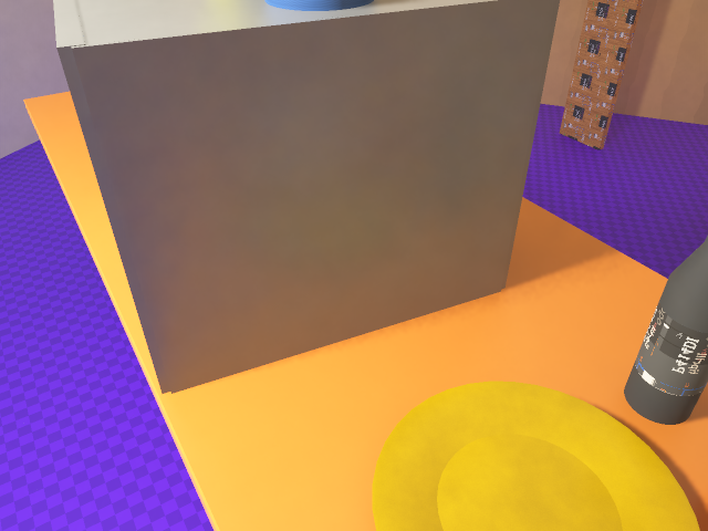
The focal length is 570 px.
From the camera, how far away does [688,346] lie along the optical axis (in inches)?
18.75

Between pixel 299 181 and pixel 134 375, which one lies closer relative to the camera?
pixel 299 181

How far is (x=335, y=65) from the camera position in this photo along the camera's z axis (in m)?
0.449

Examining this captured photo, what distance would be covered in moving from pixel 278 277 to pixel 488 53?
0.906ft

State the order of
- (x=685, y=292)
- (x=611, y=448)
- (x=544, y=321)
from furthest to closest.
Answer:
(x=544, y=321), (x=611, y=448), (x=685, y=292)

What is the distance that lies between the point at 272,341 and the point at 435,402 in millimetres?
174

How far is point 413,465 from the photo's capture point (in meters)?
0.485

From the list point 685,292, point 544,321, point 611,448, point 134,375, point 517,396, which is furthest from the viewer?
point 134,375

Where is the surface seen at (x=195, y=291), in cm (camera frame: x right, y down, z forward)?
(-14.2, 2.3, 51.0)

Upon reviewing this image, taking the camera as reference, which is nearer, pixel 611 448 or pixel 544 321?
pixel 611 448

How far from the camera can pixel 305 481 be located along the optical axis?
0.485 metres

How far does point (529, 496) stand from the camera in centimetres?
46.9

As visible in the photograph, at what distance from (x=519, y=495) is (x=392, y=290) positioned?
9.31 inches

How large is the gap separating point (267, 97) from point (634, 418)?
0.440 m

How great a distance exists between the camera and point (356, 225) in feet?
1.786

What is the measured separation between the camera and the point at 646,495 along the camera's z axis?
461 millimetres

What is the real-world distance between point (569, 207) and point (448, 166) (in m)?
2.051

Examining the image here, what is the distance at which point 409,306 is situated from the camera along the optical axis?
639 mm

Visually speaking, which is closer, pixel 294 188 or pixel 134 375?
pixel 294 188

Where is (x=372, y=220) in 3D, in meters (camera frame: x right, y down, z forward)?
(0.018, -0.043, 0.549)

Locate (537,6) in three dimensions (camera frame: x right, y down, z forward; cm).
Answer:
(15.9, -22.5, 49.4)

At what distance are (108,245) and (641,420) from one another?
0.674 metres

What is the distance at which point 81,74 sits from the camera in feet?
1.246
